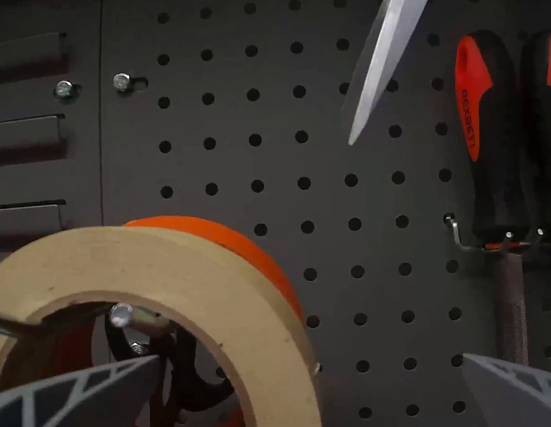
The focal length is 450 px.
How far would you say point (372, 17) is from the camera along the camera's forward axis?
0.804ft

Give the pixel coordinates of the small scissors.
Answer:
(189,375)

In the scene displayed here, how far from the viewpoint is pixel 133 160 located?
0.828 feet

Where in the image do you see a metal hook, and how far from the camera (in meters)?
(9, 326), 0.113 meters

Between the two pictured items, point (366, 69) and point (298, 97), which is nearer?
point (366, 69)

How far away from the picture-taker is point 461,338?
22.5 cm

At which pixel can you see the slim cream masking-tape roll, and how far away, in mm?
(277, 394), 113 mm

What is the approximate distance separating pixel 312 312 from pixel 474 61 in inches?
5.95

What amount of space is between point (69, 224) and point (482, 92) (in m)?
0.230

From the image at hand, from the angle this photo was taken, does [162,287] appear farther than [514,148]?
No

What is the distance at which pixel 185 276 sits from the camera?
0.379 feet

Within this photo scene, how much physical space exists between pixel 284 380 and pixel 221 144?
0.527 feet

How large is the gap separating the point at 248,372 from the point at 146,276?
0.036 meters

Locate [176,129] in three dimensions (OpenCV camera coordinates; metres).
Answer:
(-0.055, -0.047, 0.251)

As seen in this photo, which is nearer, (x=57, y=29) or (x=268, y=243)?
(x=268, y=243)

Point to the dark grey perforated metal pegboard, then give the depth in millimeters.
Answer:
(368, 185), 238 millimeters

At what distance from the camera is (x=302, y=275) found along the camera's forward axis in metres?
0.237

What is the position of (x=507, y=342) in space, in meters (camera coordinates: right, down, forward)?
(0.111, 0.062, 0.201)

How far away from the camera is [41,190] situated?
0.257 m

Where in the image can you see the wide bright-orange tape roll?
(241,243)

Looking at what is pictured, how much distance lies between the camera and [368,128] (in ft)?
0.787

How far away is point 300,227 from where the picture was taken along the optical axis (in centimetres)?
24.0
